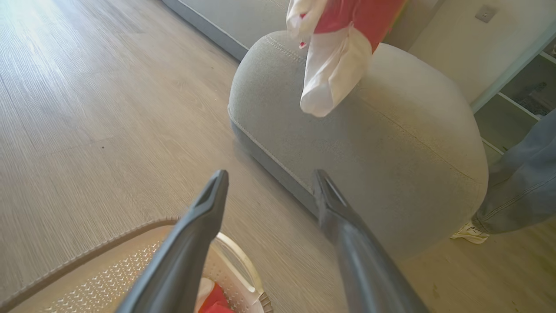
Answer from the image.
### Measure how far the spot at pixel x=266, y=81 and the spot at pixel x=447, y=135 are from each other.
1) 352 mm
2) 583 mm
1

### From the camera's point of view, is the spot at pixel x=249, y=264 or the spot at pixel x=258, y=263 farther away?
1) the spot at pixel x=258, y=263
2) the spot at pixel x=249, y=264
1

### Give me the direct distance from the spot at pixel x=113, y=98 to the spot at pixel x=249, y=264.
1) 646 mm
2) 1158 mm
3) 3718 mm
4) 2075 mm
1

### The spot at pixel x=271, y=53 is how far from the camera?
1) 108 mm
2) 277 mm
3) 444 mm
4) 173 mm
3

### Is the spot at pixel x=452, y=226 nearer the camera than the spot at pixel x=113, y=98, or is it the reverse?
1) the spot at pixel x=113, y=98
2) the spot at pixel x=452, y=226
2

